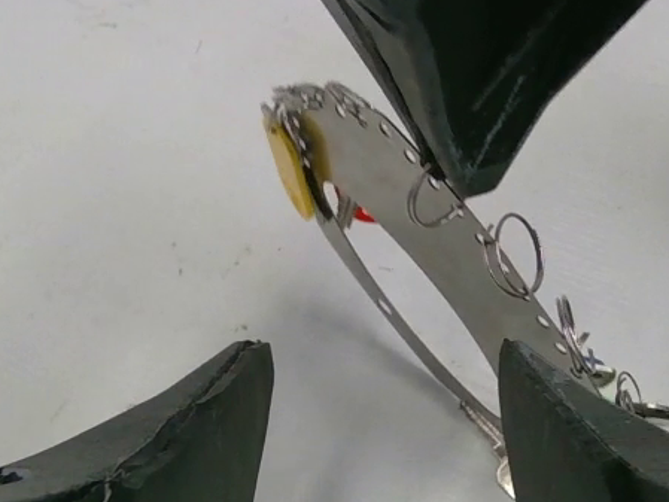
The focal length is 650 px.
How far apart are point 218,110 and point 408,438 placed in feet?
0.724

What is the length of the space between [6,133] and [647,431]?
15.92 inches

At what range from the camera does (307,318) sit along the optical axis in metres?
0.310

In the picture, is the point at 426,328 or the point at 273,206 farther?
the point at 273,206

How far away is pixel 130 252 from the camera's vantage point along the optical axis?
34.7cm

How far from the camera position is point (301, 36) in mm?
405

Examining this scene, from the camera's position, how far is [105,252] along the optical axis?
0.349 m

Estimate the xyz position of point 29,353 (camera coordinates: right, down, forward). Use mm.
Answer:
(-148, 50, 326)

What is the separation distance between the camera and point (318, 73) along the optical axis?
1.272 feet

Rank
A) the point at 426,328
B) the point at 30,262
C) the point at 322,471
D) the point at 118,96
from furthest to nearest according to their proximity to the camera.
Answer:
the point at 118,96 > the point at 30,262 > the point at 426,328 > the point at 322,471

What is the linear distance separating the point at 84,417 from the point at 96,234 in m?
0.100

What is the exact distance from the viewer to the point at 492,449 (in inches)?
10.43

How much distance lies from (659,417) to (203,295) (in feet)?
0.711

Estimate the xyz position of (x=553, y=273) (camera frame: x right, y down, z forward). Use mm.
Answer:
(104, 11, 301)

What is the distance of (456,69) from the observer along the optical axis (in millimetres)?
117

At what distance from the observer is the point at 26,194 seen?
378mm

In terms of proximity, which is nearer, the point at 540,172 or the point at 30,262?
the point at 540,172

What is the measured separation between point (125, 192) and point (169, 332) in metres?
0.092

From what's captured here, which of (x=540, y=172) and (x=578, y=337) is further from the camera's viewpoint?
(x=540, y=172)

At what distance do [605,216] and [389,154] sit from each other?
0.177 m

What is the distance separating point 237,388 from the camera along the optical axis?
0.121 m

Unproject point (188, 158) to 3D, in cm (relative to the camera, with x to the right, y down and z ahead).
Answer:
(-8.1, -5.1, 37.2)

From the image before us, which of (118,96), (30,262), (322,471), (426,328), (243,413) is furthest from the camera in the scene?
(118,96)
